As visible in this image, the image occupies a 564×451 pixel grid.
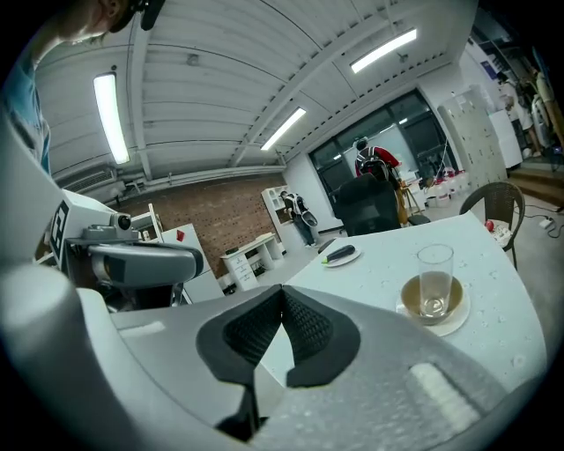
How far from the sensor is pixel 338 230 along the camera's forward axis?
145.62 inches

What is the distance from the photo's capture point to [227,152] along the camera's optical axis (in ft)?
9.077

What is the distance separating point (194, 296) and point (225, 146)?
2899 millimetres

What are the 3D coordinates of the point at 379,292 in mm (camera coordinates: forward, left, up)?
(268, -245, -182)

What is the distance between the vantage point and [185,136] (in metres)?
1.714

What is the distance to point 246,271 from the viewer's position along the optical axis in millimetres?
2448

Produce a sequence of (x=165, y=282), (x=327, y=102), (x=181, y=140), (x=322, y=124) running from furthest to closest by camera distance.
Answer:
(x=322, y=124) > (x=327, y=102) > (x=181, y=140) > (x=165, y=282)

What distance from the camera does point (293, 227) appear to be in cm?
343.7

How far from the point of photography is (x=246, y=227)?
3280 millimetres

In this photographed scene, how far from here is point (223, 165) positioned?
317.8cm

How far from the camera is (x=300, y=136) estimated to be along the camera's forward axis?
131.93 inches

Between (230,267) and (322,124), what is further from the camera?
(322,124)

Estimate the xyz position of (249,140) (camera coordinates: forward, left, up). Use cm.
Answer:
(242.3, 65.0, 162.0)

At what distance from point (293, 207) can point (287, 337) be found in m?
3.084

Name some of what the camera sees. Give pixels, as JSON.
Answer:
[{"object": "clear glass", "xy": [434, 279]}]

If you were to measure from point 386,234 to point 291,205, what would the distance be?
2797 millimetres

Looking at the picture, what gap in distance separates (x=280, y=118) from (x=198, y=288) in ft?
11.296

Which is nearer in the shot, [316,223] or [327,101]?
[327,101]
